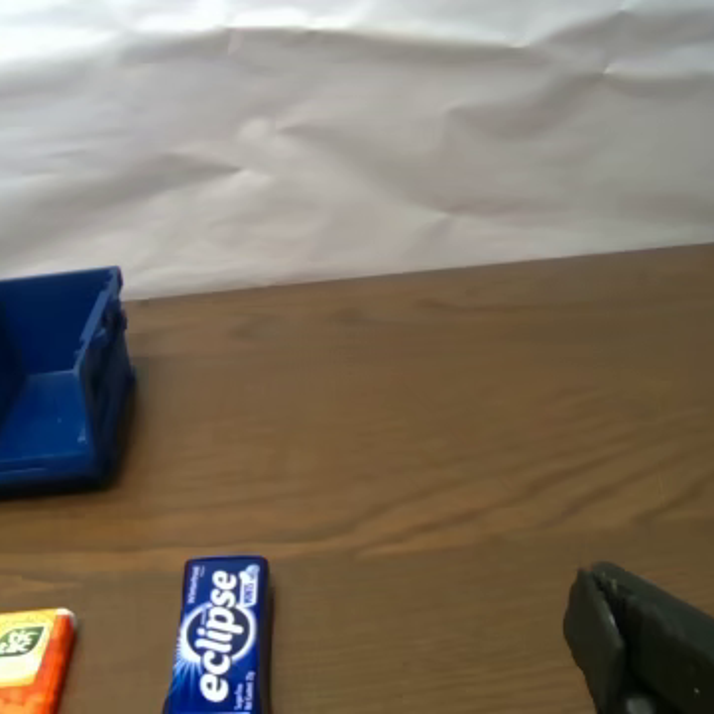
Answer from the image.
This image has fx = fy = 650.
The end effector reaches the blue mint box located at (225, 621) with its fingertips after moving 22 mm to the left, 147 mm down and 111 mm forward.
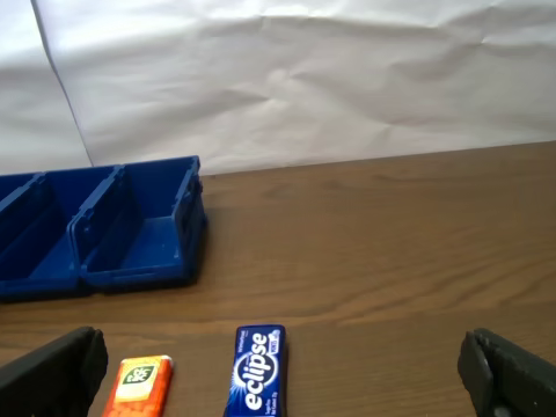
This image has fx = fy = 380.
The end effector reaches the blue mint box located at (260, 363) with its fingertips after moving 22 mm to the left, 147 mm down and 111 mm forward.
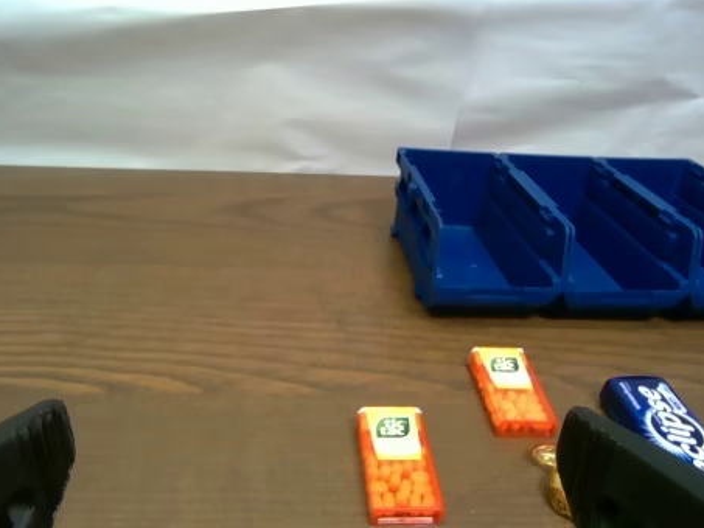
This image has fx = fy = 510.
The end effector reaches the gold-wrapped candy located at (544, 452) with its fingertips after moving 130 mm to the right, 161 mm down and 145 mm forward.
